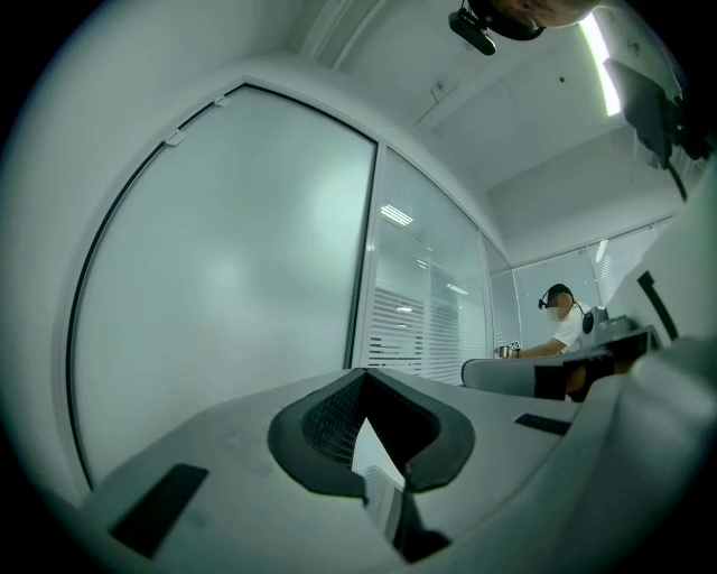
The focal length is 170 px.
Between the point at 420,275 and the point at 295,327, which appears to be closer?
the point at 295,327

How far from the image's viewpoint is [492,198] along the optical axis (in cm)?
229.3

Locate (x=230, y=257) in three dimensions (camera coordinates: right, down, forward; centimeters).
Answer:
(-35.9, -8.0, 39.0)

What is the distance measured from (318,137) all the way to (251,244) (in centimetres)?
63.7

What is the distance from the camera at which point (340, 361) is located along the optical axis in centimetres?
50.3

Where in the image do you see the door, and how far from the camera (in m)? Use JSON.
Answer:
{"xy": [223, 280], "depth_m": 0.371}

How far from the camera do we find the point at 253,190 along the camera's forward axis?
0.451 m

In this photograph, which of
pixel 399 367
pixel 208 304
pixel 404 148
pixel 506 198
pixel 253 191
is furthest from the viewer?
pixel 506 198

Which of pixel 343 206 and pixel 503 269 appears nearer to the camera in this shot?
pixel 343 206

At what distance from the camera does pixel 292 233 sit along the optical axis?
0.502 meters

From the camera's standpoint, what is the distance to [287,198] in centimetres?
51.0

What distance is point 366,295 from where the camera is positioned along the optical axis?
57.7 cm

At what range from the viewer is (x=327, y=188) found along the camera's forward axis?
23.85 inches

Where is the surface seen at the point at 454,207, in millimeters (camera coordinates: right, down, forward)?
(744, -636, 1194)

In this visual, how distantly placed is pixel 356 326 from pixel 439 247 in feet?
2.323

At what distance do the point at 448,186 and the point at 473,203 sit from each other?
1.743 feet

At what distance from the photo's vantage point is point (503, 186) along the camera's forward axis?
211.6 centimetres

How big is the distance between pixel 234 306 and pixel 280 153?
59.2 cm
